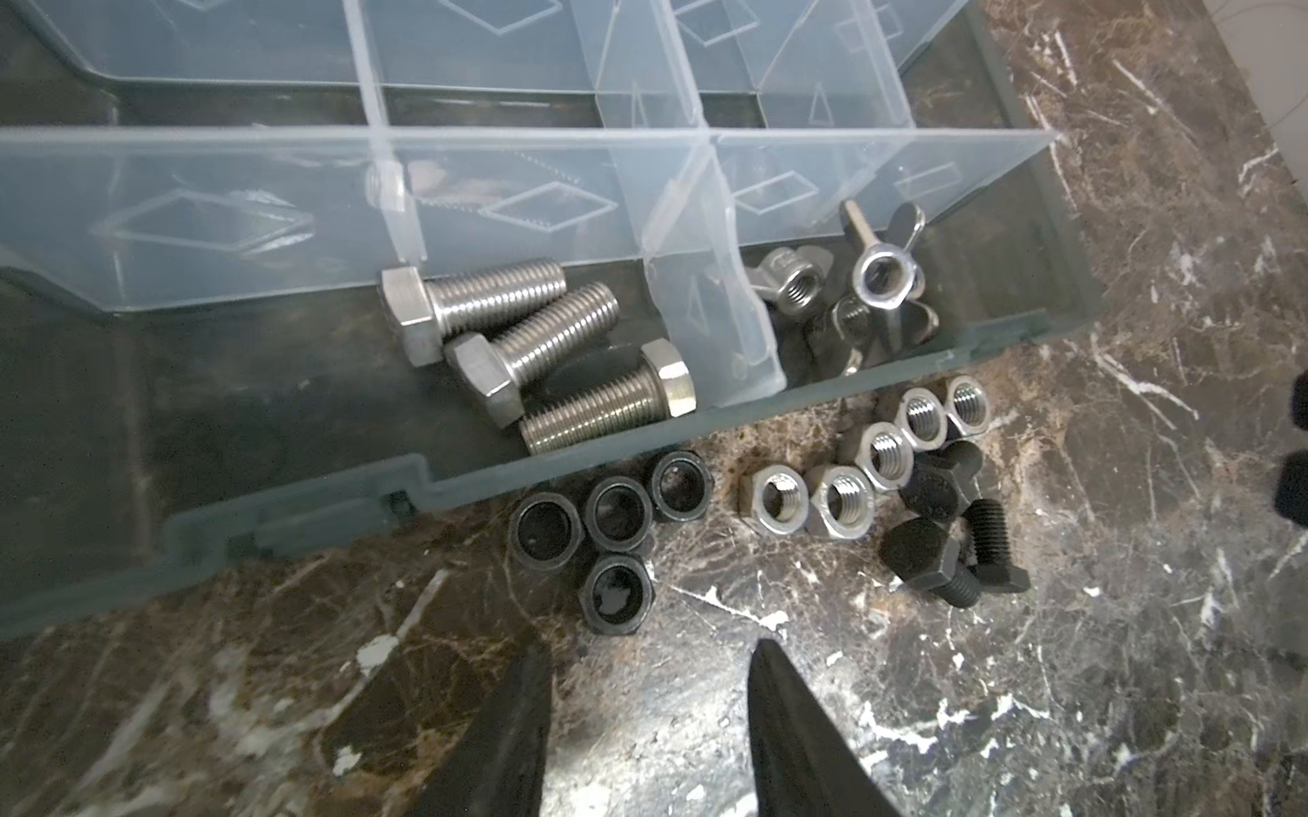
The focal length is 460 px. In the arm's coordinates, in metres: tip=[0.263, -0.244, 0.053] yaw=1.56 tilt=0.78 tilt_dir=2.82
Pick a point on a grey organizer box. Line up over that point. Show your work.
Grey organizer box: pixel (220, 432)
Spot straight below the gripper: (607, 640)
Gap right in the picture ~ -0.101 m
Gap up in the picture ~ 0.050 m
Picture right, in the arm's axes = (cos(yaw), sin(yaw)) = (cos(1.56), sin(1.56)) = (0.011, 1.000)
Picture up, in the arm's axes = (-sin(yaw), cos(yaw)) = (-1.000, 0.011)
Move = gap right * picture right + gap up * picture up = -0.101 * (0.011, 1.000) + 0.050 * (-1.000, 0.011) = (-0.051, -0.100) m
Goal = tip + move = (0.263, -0.244) + (-0.051, -0.100) = (0.212, -0.344) m
Length of the move = sqrt((-0.051)**2 + (-0.100)**2) = 0.112 m
Lined up to begin with (within 0.02 m)? 0.112 >= 0.02, so no
